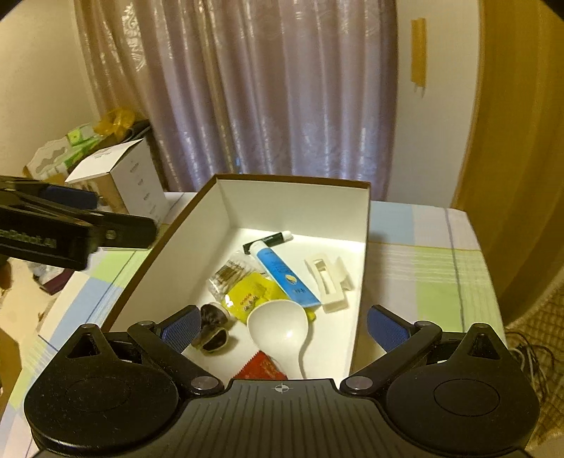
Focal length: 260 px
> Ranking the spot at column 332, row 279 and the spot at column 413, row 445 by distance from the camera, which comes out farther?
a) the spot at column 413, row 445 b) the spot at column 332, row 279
b) the spot at column 332, row 279
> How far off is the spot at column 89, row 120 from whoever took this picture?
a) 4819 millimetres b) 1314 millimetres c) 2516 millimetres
b) 1314 millimetres
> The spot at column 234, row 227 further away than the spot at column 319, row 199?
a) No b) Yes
b) Yes
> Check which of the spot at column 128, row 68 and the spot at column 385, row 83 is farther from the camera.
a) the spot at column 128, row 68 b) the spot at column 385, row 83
a) the spot at column 128, row 68
